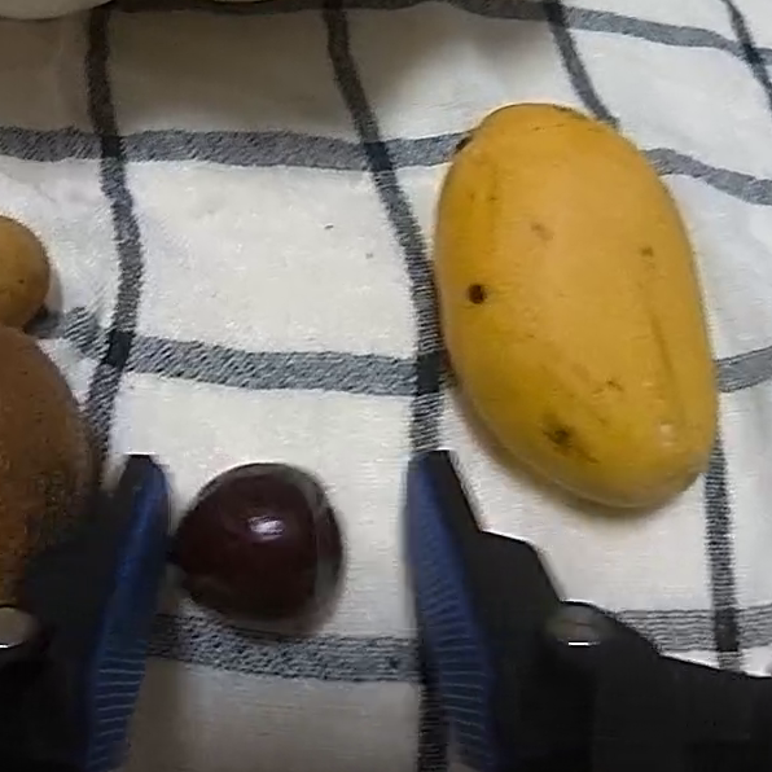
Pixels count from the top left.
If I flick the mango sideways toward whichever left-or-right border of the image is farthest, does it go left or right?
Left.
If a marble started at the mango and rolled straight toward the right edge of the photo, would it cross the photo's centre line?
No.
